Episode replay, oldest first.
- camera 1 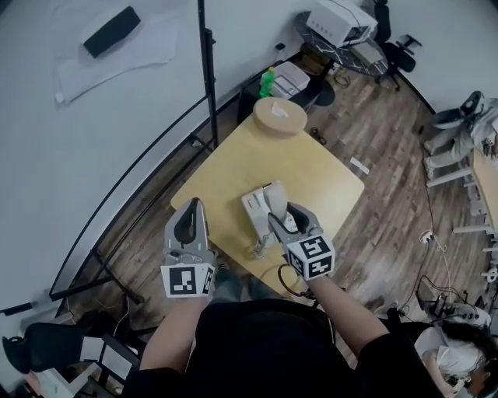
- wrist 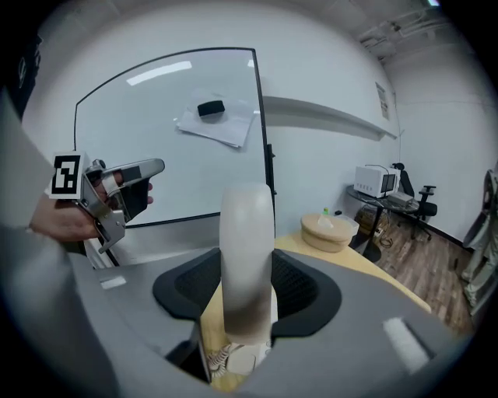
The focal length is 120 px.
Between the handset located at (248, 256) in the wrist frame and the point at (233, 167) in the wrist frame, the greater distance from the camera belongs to the point at (233, 167) in the wrist frame.
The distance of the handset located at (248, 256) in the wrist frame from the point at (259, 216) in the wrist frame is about 33 millimetres.
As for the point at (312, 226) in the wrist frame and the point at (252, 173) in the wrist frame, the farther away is the point at (252, 173) in the wrist frame.
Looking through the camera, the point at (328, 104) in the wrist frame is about 706 millimetres away.
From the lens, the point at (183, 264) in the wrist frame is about 62 millimetres away.
